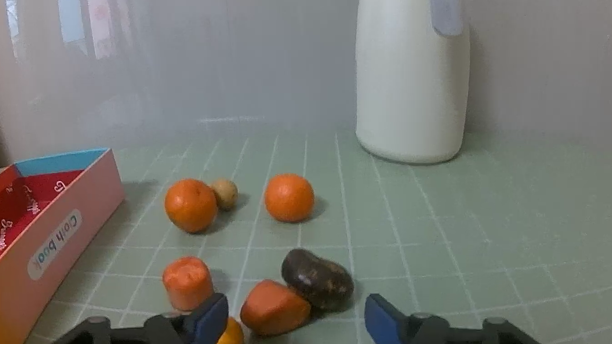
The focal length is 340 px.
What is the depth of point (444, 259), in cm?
21.9
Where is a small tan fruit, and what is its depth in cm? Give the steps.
Pixel: (226, 191)
Edge pixels: (220, 178), (231, 208)
Span in the image = sqrt((231 - 220)^2 + (208 - 178)^2) = 32 px
Real span ≈ 2.8 cm
Depth = focal length * real span / span in the image = 340 * 2.8 / 32 = 29.7 cm
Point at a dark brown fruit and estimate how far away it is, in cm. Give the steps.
Pixel: (322, 281)
Edge pixels: (287, 254), (346, 301)
Span in the image = sqrt((346 - 287)^2 + (301 - 254)^2) = 75 px
Real span ≈ 4.1 cm
Depth = focal length * real span / span in the image = 340 * 4.1 / 75 = 18.6 cm
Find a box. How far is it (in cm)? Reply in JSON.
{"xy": [56, 203], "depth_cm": 20.9}
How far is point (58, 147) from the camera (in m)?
0.50
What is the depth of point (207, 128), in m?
0.47
